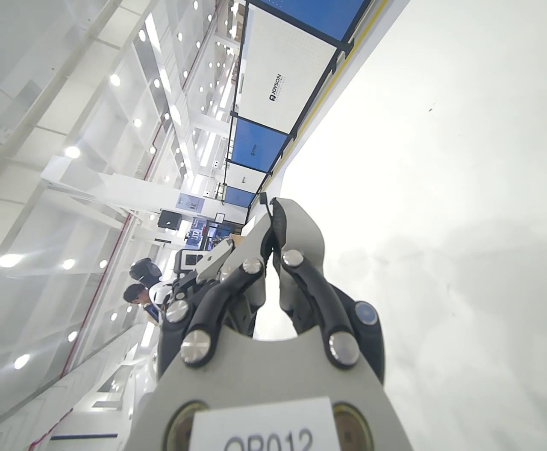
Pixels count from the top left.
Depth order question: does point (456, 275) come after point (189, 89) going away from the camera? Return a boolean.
False

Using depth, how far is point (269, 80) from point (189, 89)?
About 6.40 metres

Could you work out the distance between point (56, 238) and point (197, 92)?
About 6.32 metres

